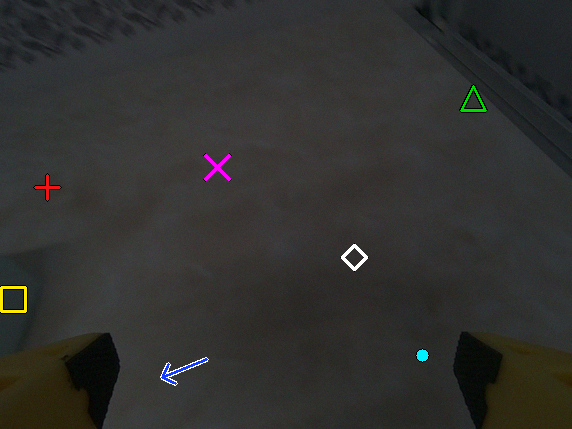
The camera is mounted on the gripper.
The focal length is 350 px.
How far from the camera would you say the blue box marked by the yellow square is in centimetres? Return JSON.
{"answer_cm": 21.3}
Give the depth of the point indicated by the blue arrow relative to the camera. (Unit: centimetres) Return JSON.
{"answer_cm": 18.4}
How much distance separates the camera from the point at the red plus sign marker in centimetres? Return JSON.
{"answer_cm": 30.7}
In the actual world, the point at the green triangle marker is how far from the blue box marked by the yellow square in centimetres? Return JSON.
{"answer_cm": 35.6}
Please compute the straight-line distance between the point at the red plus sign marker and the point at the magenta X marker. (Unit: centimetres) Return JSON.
{"answer_cm": 15.8}
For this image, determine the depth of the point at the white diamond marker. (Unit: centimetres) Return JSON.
{"answer_cm": 20.9}
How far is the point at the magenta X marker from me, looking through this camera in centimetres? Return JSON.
{"answer_cm": 28.3}
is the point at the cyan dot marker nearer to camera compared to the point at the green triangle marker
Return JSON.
{"answer": true}
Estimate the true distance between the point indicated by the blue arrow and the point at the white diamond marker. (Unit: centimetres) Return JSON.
{"answer_cm": 12.4}
